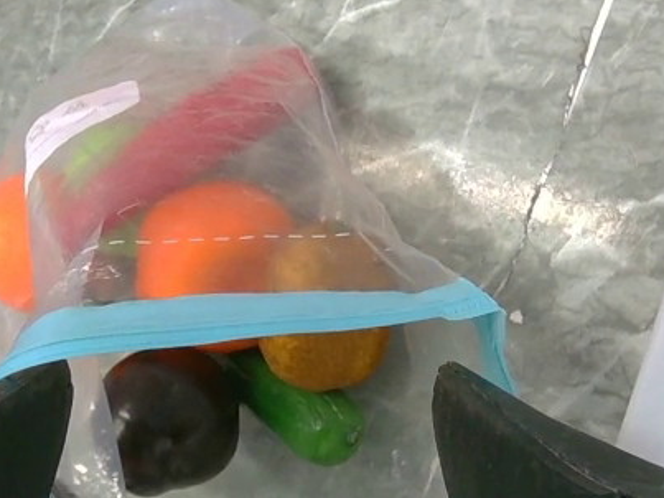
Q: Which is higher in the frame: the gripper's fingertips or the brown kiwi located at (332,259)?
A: The brown kiwi located at (332,259)
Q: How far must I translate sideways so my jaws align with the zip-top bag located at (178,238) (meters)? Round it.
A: 0.03 meters to the left
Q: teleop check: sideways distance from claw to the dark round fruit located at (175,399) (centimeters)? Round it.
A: 3 centimeters to the left
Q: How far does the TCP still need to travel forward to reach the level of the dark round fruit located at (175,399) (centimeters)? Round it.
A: Approximately 5 centimeters
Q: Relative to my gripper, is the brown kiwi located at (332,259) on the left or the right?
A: Right
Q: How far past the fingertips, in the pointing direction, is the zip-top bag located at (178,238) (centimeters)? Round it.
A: Approximately 9 centimeters
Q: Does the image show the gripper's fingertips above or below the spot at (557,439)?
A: Above
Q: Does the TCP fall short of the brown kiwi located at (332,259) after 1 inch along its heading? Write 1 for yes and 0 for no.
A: 1
